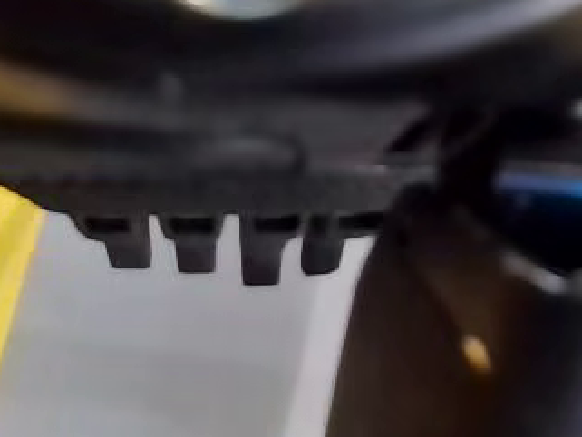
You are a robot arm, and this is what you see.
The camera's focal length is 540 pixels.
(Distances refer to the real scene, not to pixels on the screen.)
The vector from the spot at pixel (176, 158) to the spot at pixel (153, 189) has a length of 1 centimeter.
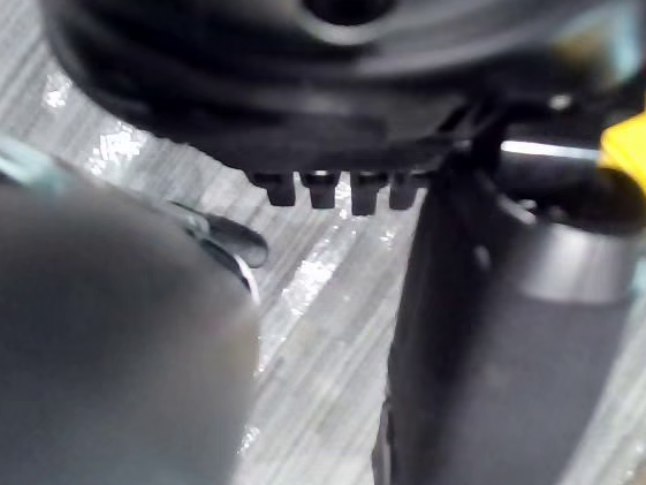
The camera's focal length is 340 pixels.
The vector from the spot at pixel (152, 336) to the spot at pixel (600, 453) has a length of 107 centimeters.
